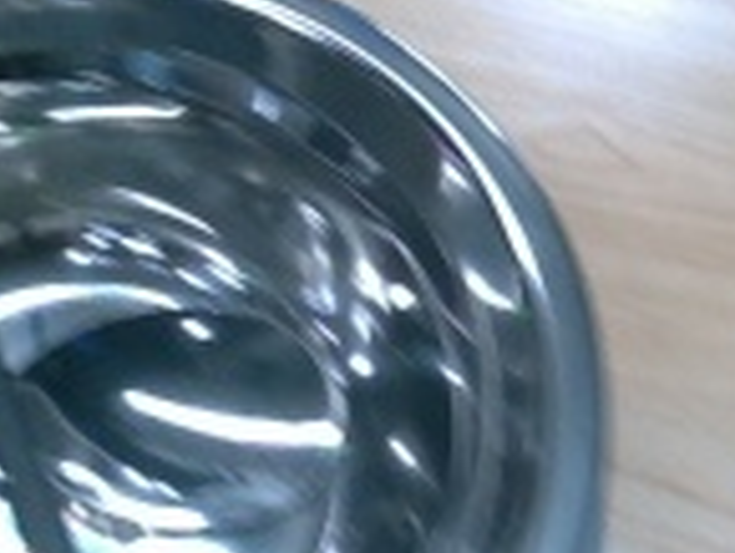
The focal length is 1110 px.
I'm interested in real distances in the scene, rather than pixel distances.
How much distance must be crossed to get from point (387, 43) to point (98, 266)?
5.7 centimetres

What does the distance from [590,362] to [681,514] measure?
59 mm

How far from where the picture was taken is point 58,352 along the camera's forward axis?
165mm

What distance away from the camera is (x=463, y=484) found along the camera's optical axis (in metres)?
0.144

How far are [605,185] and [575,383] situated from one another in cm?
9.0

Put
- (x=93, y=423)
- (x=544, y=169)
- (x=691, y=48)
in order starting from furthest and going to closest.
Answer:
(x=691, y=48) → (x=544, y=169) → (x=93, y=423)

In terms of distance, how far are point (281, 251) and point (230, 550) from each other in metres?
0.047

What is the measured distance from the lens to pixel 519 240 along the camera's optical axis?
0.147 meters

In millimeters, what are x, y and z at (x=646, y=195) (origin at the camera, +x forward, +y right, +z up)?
(219, 52, 15)

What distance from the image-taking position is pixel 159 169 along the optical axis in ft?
0.578

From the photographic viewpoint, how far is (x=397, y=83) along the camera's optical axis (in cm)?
16.1

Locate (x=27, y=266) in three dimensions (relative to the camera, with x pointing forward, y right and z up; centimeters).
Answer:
(17.3, -5.5, 0.2)

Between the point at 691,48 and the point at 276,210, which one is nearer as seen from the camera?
the point at 276,210

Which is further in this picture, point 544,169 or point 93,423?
point 544,169

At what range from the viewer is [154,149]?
6.92 inches

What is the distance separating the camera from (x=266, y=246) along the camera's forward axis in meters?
0.175

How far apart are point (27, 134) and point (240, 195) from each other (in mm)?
35

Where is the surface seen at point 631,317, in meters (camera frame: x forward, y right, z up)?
(0.204, 0.047, -0.008)

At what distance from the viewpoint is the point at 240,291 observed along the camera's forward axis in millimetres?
173

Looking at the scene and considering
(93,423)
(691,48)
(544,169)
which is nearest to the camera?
(93,423)

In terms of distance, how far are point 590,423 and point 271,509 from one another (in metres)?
0.053

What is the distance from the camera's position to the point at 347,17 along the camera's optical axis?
0.545 feet
